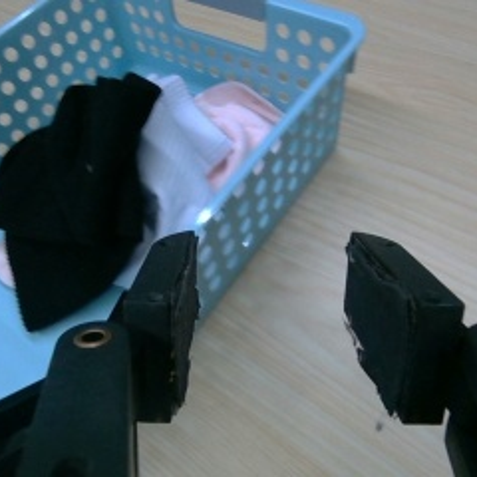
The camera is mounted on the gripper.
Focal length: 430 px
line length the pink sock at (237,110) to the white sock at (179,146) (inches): 2.9
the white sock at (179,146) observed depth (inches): 9.3
